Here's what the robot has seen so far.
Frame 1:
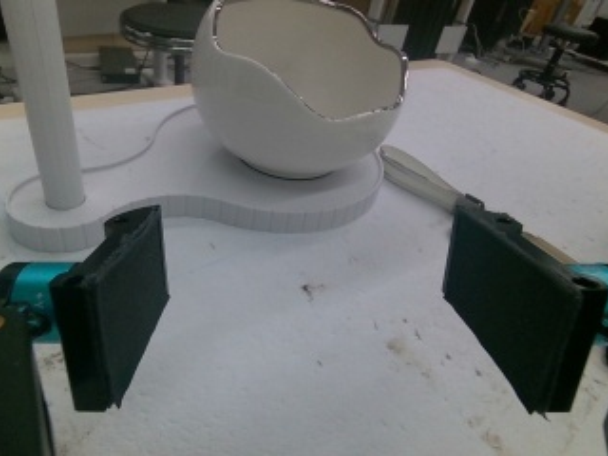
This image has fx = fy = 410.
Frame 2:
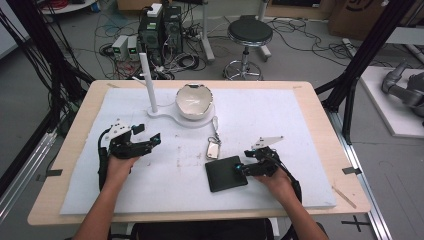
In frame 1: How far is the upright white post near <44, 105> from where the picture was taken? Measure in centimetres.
17.5

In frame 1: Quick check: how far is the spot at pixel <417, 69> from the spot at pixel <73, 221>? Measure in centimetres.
52.9

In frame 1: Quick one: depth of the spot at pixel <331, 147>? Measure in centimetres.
23.5

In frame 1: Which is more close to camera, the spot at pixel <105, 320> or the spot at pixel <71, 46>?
spot at pixel <105, 320>

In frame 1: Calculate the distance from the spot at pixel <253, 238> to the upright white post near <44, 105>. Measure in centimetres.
12.4

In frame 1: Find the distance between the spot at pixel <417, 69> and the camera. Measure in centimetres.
59.6

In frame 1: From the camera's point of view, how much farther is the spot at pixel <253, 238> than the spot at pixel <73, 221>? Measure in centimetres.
3.7

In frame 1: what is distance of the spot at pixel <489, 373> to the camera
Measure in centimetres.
19.7

